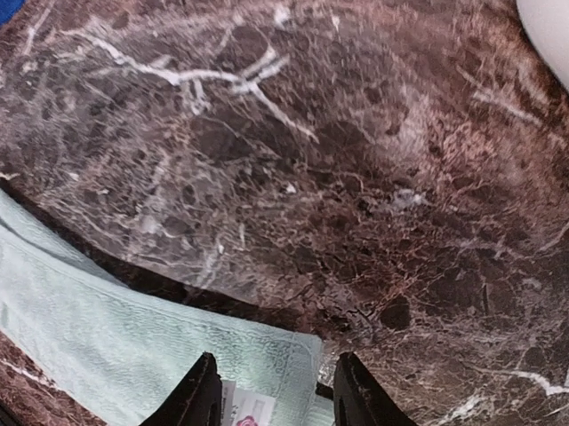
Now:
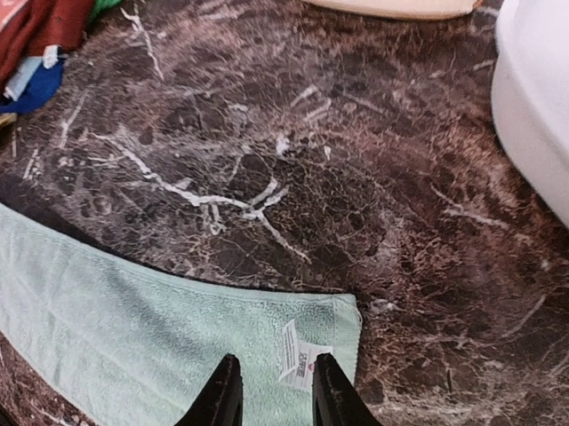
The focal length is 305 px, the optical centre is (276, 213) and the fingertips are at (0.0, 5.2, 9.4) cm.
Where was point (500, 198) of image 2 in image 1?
[530, 92]
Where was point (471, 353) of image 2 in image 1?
[509, 267]
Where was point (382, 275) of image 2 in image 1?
[407, 160]
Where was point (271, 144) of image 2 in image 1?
[268, 14]
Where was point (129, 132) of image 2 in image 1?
[101, 21]
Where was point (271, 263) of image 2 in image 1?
[268, 143]
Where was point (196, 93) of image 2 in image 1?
out of view
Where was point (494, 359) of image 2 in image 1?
[532, 277]
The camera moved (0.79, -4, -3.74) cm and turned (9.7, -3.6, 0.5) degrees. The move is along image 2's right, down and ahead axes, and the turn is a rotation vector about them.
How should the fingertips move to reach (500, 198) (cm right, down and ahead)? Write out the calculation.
Match in image 1: (530, 92)
Lens distortion: too large to triangulate
Estimated depth: about 16.0 cm
Right of the camera: about 14.4 cm
Down from the camera: about -1.0 cm
From the fingertips = (right, down, depth) - fingertips = (14.4, -1.0, 16.0) - (0.0, 5.2, 9.4) = (14.4, -6.2, 6.6) cm
If I closed now, would that point be between the fingertips? no
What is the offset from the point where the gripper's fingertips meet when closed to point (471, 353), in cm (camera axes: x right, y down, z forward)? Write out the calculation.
Match in image 1: (509, 267)
Lens distortion: large, but it mostly cancels out here
With the camera's turn undone = (509, 267) rotated by (-9.7, 3.6, -0.5) degrees = (554, 325)
Shift in x = 554 - 471 = 83 px
Pixels from centre = 554 - 276 = 278 px
Depth = (focal length * move right - pixels from centre * move ahead) / shift = (305 * 0.79 - 278 * (-3.74)) / 83 = (240.95 - (-1039.72)) / 83 = 1280.67 / 83 = 15.4 cm
Right of the camera: about 12.6 cm
Down from the camera: about 9.0 cm
From the fingertips = (right, down, depth) - fingertips = (12.6, 9.0, 15.4) - (0.0, 5.2, 9.4) = (12.6, 3.8, 6.0) cm
If I closed now, would that point be between the fingertips? no
